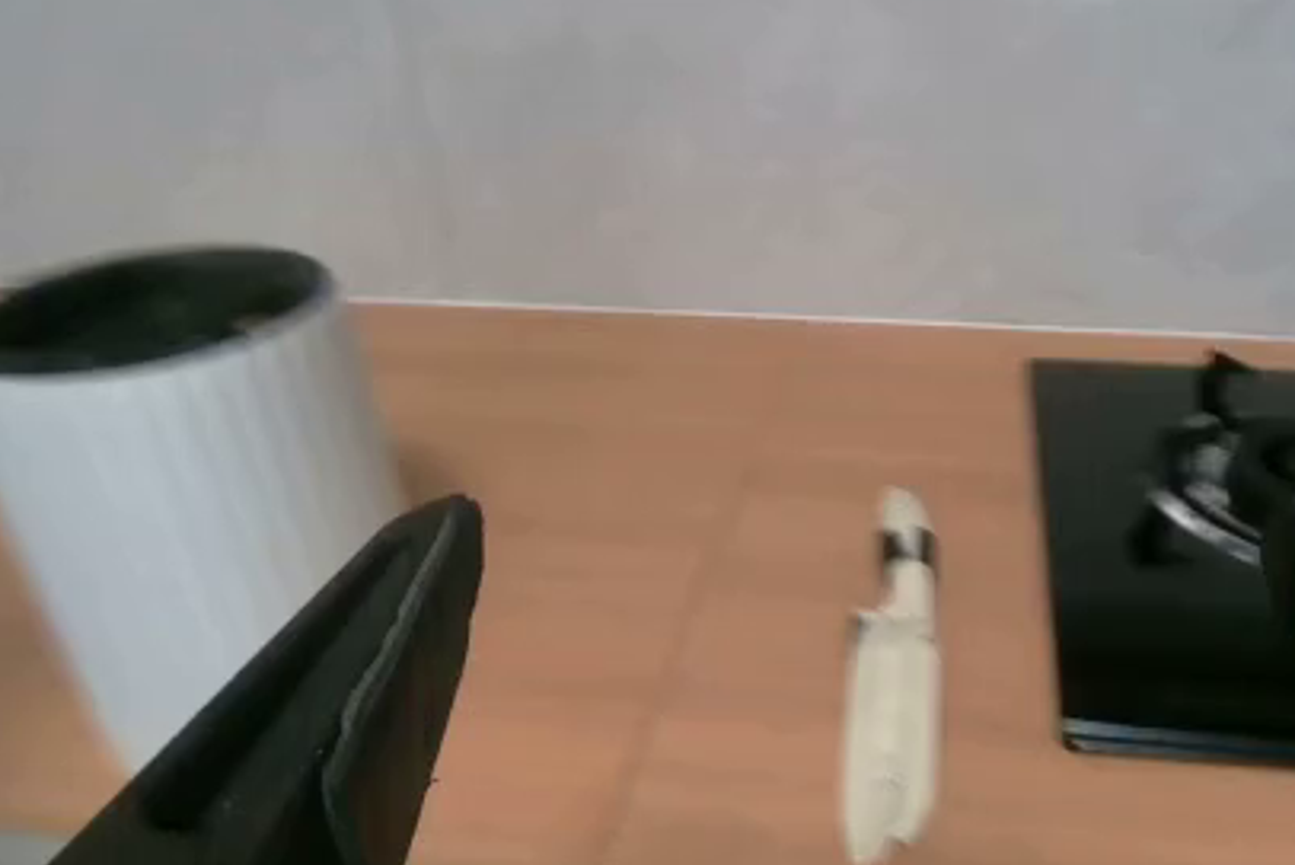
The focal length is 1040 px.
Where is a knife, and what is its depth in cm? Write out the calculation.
Pixel: (894, 713)
Endpoints: (846, 676), (938, 681)
Span in pixels = √((938 − 846)² + (681 − 676)²) = 92 px
Physical span ≈ 4.3 cm
Distance = focal length × physical span ÷ span in pixels = 1040 × 4.3 ÷ 92 = 48.6 cm
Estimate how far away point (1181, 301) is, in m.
0.859
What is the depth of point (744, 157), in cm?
83.5
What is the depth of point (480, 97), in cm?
83.5
